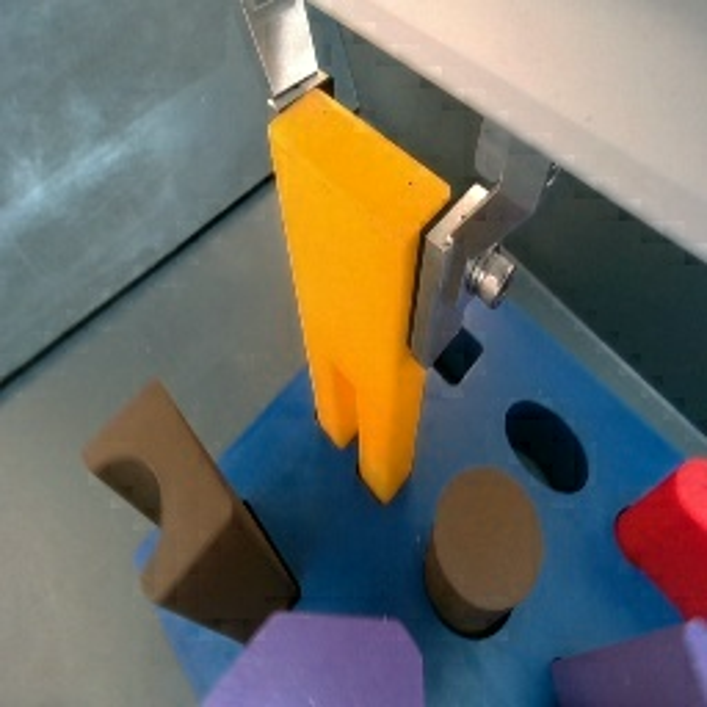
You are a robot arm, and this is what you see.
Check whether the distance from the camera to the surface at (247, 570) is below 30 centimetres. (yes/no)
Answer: Yes.
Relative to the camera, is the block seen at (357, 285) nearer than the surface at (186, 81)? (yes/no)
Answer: Yes.
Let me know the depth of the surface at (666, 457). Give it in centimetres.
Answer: ~21.7 centimetres.
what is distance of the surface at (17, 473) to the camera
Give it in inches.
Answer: ~11.7 inches.
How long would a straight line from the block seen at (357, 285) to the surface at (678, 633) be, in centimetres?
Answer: ~10.5 centimetres.
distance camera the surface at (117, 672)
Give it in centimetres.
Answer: ~24.4 centimetres.
